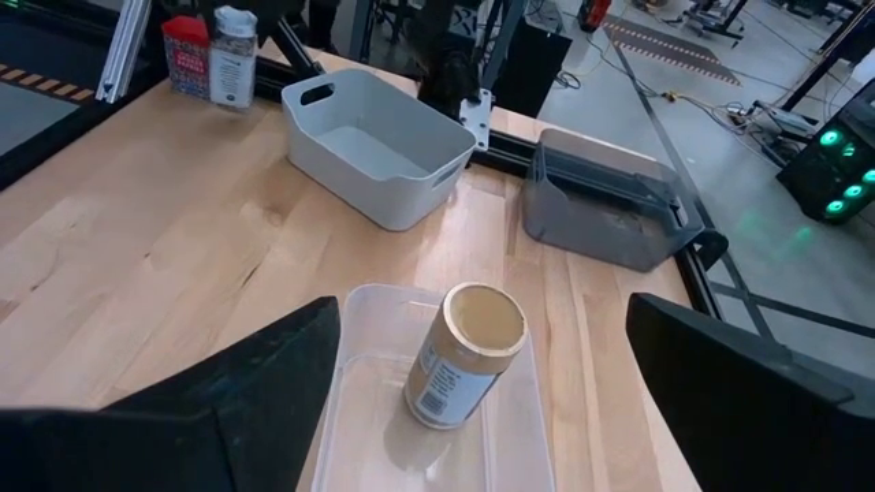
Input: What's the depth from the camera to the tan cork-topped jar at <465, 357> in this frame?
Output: 27.3 centimetres
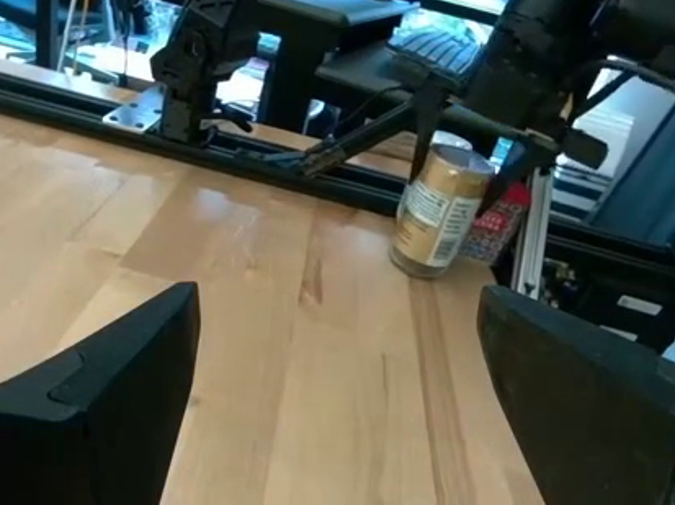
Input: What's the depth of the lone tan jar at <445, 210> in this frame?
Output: 45.6 centimetres
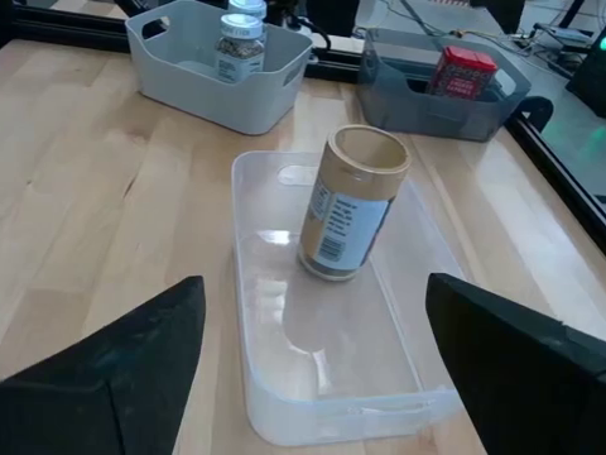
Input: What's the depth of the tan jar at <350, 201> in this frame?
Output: 27.6 centimetres
